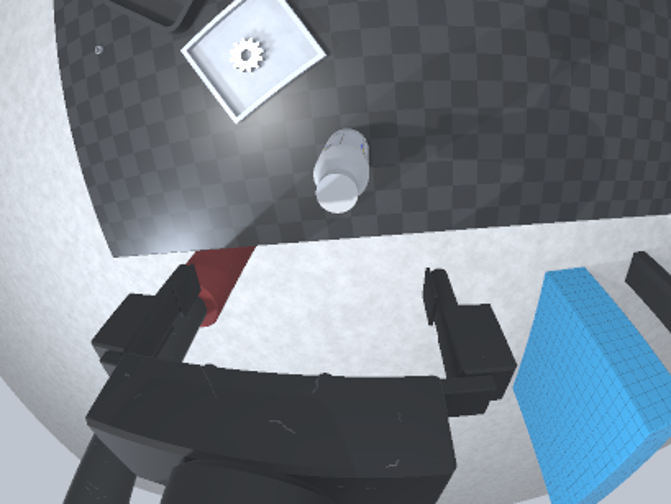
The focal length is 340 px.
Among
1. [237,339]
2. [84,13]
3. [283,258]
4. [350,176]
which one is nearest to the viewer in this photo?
[350,176]

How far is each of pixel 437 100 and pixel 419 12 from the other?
0.327 ft

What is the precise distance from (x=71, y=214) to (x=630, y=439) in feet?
7.604

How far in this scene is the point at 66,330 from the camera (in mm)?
1726

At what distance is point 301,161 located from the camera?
1.220ft

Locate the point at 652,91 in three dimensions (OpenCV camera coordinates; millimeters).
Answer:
(415, -213, 266)

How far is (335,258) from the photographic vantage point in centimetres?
126.4

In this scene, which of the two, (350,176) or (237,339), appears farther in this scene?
(237,339)

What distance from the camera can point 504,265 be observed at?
1.221 meters

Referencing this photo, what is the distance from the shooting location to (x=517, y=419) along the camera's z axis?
179.5 cm

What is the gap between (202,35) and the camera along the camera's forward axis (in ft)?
0.961

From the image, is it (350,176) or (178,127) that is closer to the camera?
(350,176)

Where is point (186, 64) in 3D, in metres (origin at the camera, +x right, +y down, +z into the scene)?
(-0.176, -0.211, 0.320)

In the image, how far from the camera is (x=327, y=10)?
0.934ft

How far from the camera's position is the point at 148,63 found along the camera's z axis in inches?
12.56

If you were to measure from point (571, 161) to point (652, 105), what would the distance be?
0.164m

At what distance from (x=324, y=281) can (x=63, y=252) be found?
1411 millimetres
